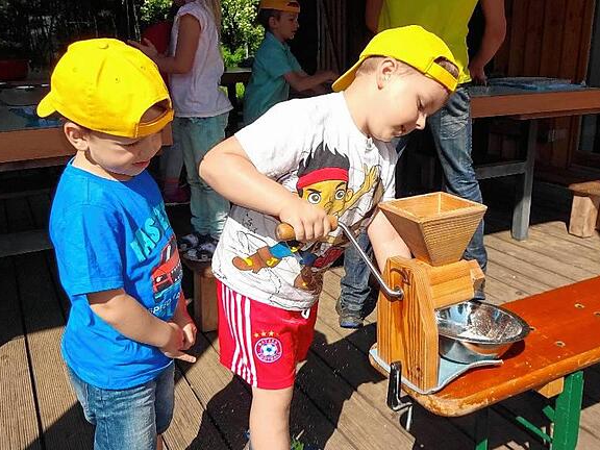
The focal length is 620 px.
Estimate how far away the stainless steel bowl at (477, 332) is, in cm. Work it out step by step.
Edge pixels: (438, 341), (529, 326)
True size ≈ 22.7 cm
Apparent size = √((529 - 438)² + (341 - 326)²) = 92 px
Depth = focal length × true size / apparent size = 620 × 22.7 / 92 = 153.0 cm
